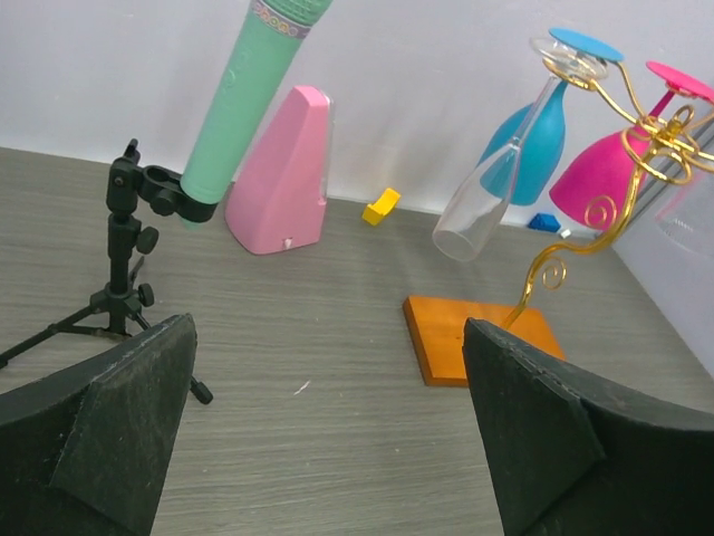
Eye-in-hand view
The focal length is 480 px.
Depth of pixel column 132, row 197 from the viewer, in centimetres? Maybe 33.6 centimetres.
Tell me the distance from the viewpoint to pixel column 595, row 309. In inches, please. 31.0 inches or so.
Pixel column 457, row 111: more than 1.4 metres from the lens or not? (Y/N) N
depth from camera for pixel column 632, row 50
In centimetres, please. About 70.8 centimetres from the camera.
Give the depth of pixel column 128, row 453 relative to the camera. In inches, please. Pixel column 128, row 453 sits about 3.9 inches away.
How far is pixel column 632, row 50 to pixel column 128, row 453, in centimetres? Somewhere around 83.3 centimetres.
